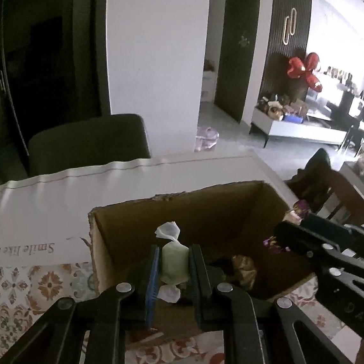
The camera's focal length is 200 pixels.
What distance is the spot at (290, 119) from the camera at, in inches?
78.7
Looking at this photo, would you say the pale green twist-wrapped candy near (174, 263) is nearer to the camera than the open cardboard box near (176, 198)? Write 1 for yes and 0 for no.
1
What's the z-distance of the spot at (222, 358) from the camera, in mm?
190
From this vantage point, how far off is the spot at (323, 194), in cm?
54.5
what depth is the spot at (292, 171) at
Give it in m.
1.897
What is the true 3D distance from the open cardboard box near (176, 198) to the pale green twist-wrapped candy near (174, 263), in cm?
11.2
